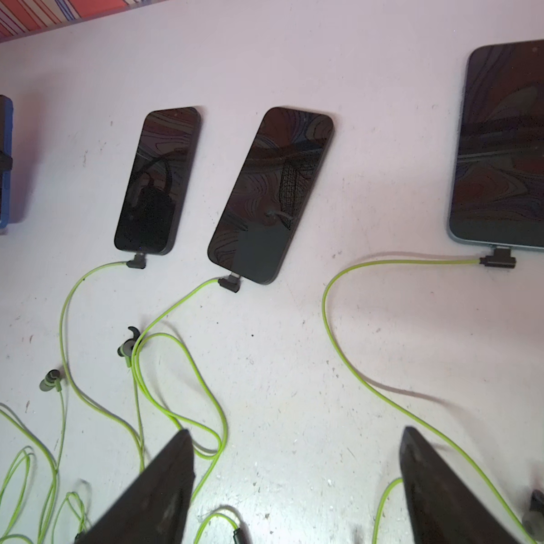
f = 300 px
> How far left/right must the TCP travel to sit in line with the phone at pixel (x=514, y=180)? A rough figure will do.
Looks like 15 cm right.
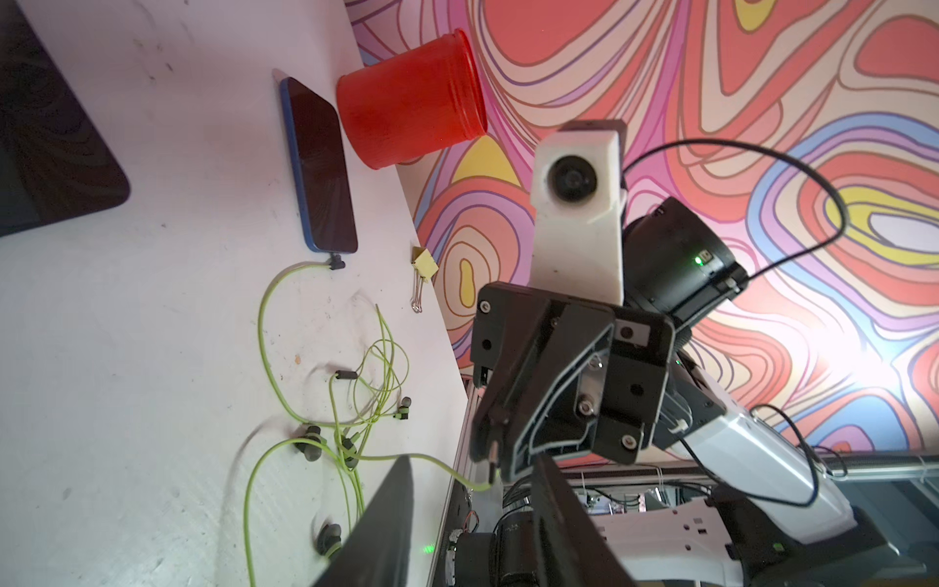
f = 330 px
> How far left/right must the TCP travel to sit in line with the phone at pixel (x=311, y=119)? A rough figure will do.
Looks like 15 cm left.
